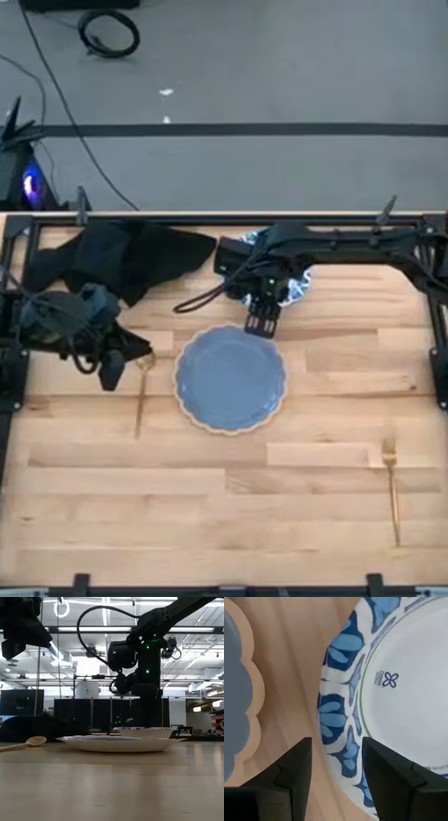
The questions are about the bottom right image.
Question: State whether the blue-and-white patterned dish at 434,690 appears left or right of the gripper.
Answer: right

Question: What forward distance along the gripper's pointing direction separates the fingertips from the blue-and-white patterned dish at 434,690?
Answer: 5.3 cm

